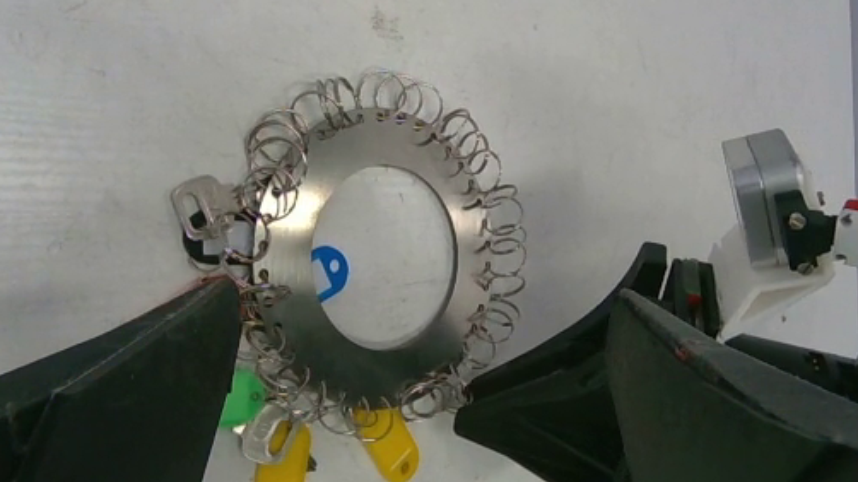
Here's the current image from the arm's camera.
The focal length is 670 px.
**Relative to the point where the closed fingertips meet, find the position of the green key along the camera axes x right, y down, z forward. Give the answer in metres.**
[-0.073, 0.052, 0.119]

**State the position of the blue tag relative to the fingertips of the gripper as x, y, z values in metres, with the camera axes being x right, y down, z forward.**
[-0.043, 0.002, 0.151]

